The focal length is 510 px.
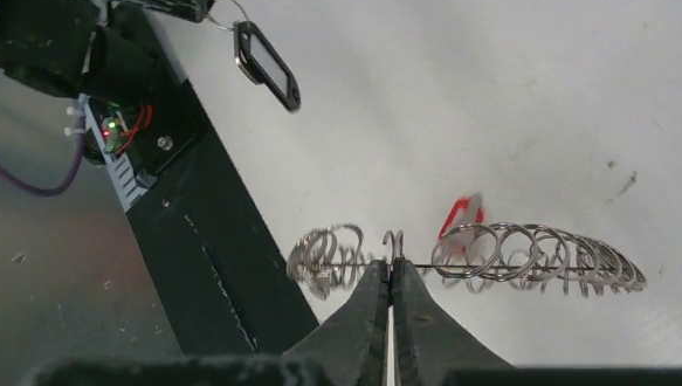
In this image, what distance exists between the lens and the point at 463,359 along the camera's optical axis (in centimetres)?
7.5

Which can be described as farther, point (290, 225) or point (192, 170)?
point (192, 170)

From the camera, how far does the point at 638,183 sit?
11.72 inches

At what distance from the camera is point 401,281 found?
12.0 centimetres

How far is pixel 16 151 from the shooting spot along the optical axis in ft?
2.055

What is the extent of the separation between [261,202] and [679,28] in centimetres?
33.2

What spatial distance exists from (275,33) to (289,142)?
105mm

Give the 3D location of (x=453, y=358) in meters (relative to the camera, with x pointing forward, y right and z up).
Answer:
(0.076, 0.017, -0.026)

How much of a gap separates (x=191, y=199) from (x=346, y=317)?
0.404 meters

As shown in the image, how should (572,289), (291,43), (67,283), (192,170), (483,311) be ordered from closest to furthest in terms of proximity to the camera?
(572,289), (483,311), (291,43), (192,170), (67,283)

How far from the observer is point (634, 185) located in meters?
0.299

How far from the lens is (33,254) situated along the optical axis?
576 millimetres

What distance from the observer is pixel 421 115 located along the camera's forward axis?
37.9cm

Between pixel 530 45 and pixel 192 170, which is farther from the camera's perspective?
pixel 192 170

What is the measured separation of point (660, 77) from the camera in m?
0.302

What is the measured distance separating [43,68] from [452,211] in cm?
33.3

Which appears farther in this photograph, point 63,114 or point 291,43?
point 63,114

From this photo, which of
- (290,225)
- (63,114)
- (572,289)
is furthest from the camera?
(63,114)

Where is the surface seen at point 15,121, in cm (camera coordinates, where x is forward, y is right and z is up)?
(64.0, -38.0, 8.4)

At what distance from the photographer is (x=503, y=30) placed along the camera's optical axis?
14.14 inches

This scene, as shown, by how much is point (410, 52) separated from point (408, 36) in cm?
1.3

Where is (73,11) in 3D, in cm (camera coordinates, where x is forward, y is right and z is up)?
(42.4, -20.8, 14.2)
